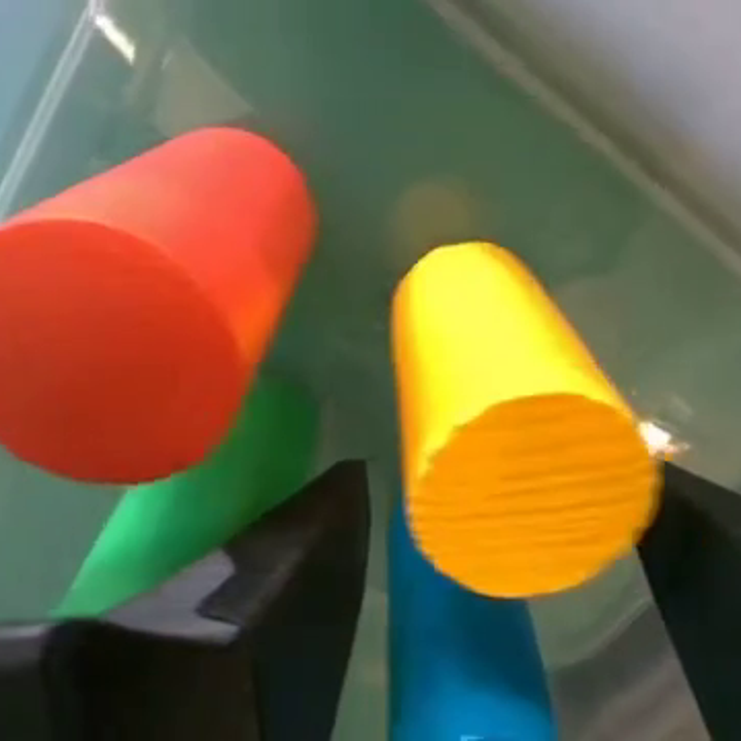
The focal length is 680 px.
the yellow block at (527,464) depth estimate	7.1 centimeters
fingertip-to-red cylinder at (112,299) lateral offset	4.2 centimeters left
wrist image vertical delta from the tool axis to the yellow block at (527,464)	2.2 centimeters up
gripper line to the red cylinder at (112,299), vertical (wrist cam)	4.0 centimeters up
